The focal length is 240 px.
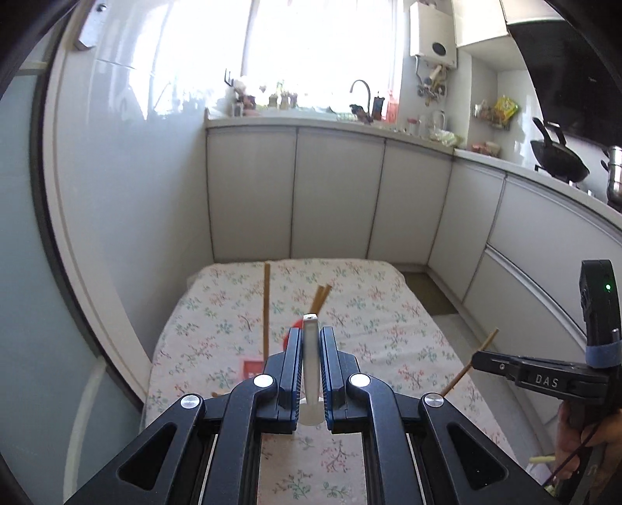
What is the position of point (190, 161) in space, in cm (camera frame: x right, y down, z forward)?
(-46.2, -42.3, 75.5)

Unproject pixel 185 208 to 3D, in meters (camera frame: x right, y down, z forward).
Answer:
(-0.466, -0.239, 0.768)

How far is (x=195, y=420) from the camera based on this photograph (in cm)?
5.7

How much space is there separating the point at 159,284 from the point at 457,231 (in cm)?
128.4

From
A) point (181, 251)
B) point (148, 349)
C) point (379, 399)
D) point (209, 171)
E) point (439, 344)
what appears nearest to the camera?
point (379, 399)

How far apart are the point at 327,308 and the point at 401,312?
189 millimetres

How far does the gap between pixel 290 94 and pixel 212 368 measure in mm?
1605

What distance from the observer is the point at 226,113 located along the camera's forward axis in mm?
1065

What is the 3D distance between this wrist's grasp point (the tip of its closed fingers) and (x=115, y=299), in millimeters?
306

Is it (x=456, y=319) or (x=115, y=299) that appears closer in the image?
(x=115, y=299)

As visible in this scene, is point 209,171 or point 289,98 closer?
point 209,171

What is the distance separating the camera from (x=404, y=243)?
124.4 cm

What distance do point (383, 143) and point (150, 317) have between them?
1128mm

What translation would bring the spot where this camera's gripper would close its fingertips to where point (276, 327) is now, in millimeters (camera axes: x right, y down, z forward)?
(-75, 80, 368)

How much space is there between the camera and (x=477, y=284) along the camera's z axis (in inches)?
35.54

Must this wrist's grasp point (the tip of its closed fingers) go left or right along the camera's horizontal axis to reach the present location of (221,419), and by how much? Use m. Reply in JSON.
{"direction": "left", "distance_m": 0.029}

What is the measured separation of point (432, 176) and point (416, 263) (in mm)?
519

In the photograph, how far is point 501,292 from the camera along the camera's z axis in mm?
752

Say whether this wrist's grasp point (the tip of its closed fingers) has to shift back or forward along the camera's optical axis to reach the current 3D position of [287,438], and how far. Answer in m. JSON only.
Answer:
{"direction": "forward", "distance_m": 0.161}

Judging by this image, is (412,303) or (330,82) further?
(330,82)

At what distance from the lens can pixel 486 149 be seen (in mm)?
1097

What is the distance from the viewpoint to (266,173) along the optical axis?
3.232ft

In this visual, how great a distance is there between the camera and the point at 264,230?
1.130 meters

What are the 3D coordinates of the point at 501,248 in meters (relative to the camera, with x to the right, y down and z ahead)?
(0.769, -0.103, 0.750)

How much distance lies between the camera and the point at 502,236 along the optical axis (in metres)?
0.739

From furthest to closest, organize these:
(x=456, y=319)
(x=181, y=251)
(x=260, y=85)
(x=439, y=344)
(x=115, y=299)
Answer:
1. (x=260, y=85)
2. (x=456, y=319)
3. (x=181, y=251)
4. (x=439, y=344)
5. (x=115, y=299)

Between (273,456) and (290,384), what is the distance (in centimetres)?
28.9
